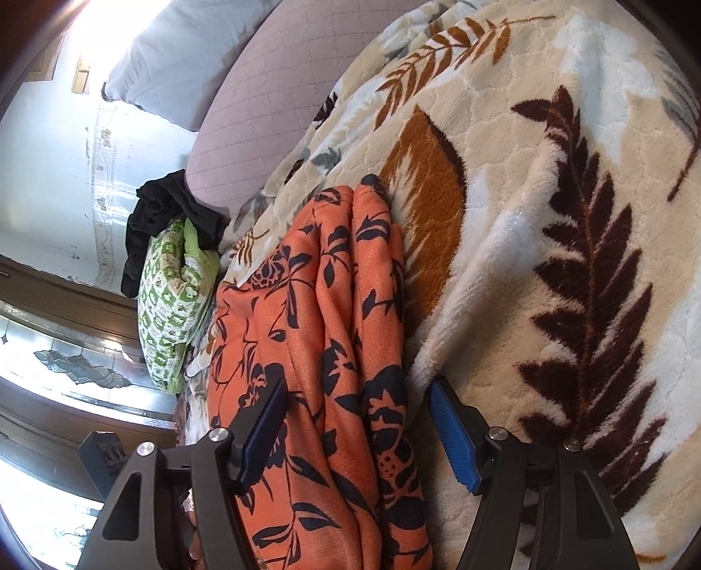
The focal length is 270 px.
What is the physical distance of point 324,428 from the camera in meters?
0.109

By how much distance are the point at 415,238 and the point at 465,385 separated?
85 millimetres

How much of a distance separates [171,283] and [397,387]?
500 mm

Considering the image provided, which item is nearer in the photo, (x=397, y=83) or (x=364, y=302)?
(x=364, y=302)

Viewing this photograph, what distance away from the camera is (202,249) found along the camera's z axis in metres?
0.476

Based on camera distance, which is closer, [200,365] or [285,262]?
[285,262]

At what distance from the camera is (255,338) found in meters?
0.191

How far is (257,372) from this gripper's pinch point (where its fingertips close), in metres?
0.073

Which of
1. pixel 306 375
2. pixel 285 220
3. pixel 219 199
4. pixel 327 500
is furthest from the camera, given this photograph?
pixel 219 199

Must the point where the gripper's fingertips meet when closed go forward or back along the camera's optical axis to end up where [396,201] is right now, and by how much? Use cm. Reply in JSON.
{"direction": "forward", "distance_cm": 3.6}

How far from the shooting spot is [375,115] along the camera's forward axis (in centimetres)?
21.0

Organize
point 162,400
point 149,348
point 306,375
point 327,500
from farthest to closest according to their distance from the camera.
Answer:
point 162,400, point 149,348, point 306,375, point 327,500

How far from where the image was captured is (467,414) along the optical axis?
0.085 metres

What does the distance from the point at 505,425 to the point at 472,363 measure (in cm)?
3.1

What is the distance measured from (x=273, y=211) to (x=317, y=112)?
6.11 inches

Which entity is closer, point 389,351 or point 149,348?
point 389,351

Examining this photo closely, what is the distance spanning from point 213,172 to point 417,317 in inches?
17.45

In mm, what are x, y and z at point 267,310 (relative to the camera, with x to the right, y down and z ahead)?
(-57, 1, 170)

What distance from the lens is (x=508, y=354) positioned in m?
0.093

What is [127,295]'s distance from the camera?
1.820 feet

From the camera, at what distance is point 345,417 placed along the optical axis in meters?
0.101

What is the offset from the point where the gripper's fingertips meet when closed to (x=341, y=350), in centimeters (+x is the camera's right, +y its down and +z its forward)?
(-0.7, -1.8, -1.7)

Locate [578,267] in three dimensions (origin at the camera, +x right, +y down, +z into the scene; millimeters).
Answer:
(84, -15, 75)

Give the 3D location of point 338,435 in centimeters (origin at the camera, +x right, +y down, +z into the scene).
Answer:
(-0.7, 5.2, 10.2)

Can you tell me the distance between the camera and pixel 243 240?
441 mm

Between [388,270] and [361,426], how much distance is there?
0.236 ft

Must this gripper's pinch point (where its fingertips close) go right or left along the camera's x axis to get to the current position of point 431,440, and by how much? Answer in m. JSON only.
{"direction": "right", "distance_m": 0.033}
